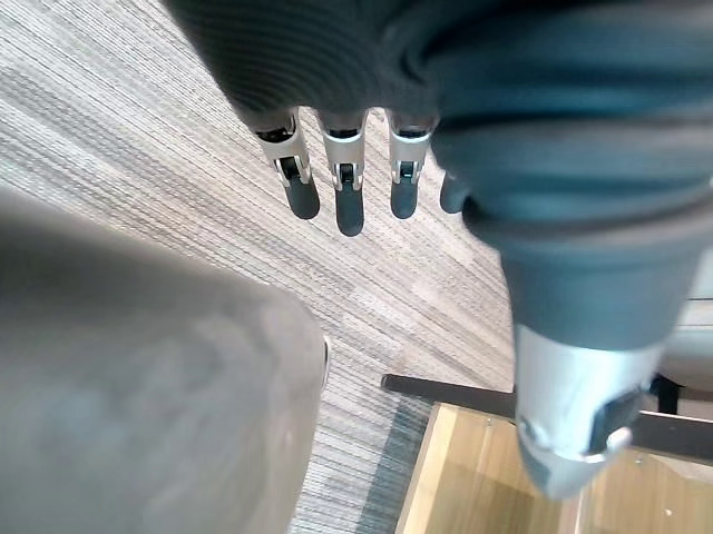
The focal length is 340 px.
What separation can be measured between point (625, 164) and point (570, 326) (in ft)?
0.08

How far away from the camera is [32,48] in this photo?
0.32 meters

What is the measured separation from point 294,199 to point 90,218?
291 millimetres

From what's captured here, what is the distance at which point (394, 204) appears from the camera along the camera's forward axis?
0.583ft

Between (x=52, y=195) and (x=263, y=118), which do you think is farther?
(x=52, y=195)

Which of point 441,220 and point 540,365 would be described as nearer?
point 540,365

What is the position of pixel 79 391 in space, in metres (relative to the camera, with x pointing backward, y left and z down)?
(-0.150, 0.128, 0.051)

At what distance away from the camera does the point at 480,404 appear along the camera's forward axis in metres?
0.34

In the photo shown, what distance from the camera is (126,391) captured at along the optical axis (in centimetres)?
17.0

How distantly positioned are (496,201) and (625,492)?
0.30 meters

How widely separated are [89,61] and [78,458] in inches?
15.50

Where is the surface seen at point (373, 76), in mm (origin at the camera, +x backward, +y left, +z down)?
(-60, -1, -36)

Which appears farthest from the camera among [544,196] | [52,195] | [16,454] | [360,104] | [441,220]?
[441,220]

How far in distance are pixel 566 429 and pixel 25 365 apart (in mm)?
197

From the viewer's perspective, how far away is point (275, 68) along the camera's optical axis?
0.207ft

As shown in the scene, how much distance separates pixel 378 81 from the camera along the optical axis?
0.06m

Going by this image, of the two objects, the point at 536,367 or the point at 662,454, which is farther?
the point at 662,454

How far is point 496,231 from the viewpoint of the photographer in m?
0.05

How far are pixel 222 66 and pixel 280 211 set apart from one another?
38.5 cm

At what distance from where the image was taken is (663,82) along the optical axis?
1.45 inches

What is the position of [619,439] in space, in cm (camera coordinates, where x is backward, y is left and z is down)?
(-6.2, -4.7, 3.0)

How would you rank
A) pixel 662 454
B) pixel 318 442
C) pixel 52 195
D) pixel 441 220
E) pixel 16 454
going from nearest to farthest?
pixel 16 454 → pixel 662 454 → pixel 52 195 → pixel 318 442 → pixel 441 220

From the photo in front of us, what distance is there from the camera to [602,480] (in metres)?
0.25
